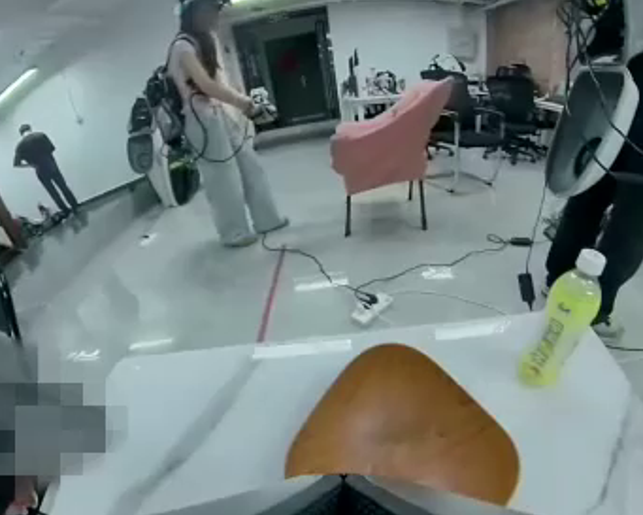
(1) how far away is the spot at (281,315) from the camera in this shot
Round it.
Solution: 1.2 metres
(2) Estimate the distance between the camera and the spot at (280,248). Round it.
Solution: 1.8 metres
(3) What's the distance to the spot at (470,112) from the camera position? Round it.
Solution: 2.3 metres
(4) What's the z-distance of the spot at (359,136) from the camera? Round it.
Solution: 1.5 metres
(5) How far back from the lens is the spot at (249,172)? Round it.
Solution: 1.8 metres
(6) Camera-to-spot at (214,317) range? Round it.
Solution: 1.3 metres
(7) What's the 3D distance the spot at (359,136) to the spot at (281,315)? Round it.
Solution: 1.0 metres
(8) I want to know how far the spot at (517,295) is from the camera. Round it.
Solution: 1.1 metres
